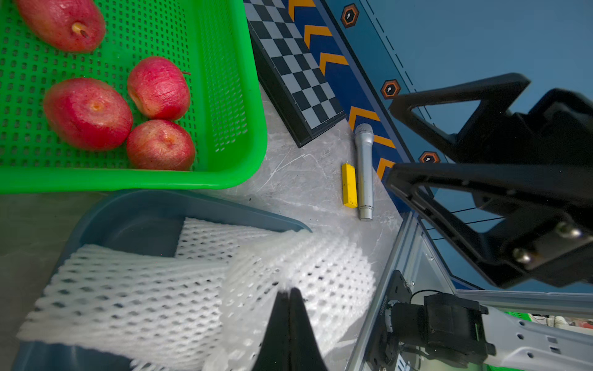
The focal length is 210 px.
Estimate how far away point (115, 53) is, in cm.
25.0
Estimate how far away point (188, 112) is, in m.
0.29
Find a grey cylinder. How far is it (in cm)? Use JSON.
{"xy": [363, 133], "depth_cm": 50.7}
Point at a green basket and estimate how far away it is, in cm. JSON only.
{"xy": [196, 32], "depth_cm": 33.2}
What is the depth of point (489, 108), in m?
0.16
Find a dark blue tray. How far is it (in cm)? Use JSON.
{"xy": [134, 222], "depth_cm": 21.0}
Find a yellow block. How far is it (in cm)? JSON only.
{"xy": [349, 176], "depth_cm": 45.2}
